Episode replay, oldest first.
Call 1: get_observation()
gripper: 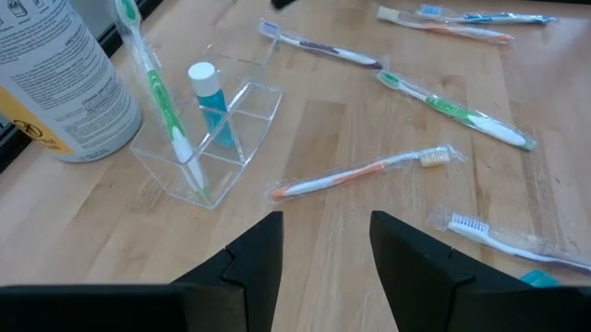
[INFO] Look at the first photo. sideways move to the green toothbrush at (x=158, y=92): 12.7 centimetres to the left
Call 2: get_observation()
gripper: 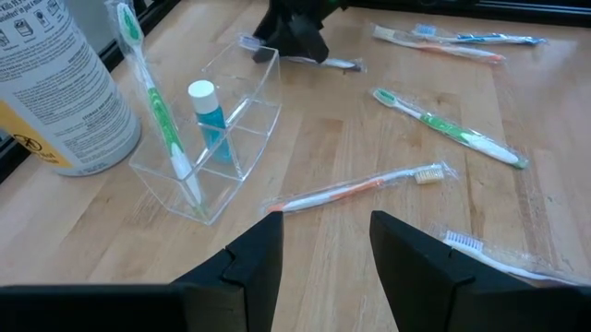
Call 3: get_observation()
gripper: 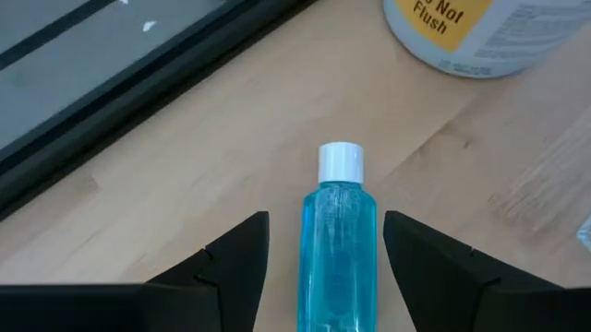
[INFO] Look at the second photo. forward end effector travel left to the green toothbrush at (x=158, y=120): 15.8 centimetres
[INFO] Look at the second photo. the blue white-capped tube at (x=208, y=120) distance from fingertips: 19.5 centimetres
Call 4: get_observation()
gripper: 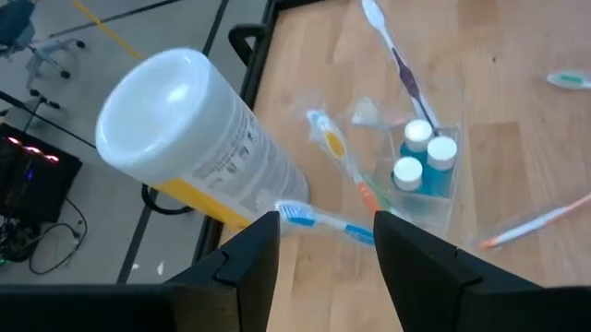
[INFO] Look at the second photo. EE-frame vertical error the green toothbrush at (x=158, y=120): 0.7 centimetres up
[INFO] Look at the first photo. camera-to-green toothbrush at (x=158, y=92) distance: 24.8 centimetres
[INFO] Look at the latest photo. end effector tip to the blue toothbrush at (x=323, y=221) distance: 10.3 centimetres
